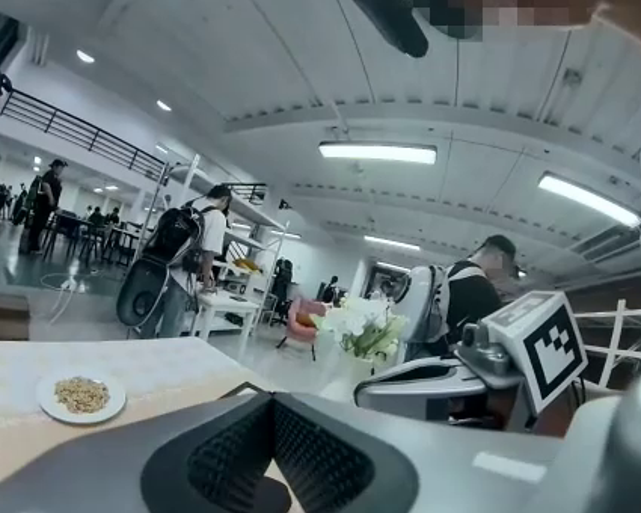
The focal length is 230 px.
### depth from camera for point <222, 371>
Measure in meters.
0.515m.

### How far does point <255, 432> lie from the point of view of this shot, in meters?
0.078m.

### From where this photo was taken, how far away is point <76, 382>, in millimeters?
207mm.

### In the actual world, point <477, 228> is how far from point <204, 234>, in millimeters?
4160mm.

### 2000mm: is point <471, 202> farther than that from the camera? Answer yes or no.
Yes.

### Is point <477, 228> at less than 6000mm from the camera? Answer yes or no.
Yes.

